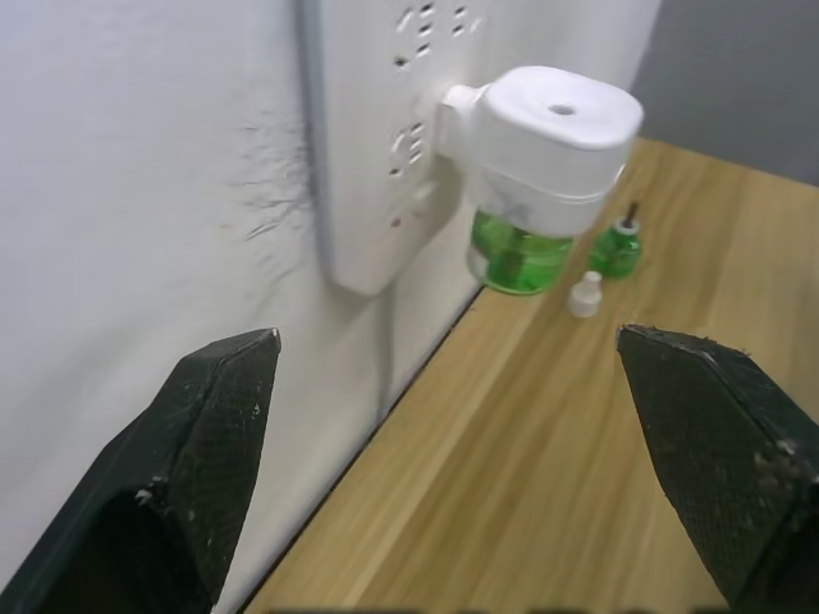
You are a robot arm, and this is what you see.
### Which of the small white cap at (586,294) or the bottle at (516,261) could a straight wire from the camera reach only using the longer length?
the small white cap

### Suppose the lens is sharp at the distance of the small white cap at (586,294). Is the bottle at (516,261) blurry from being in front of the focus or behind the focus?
in front of the focus

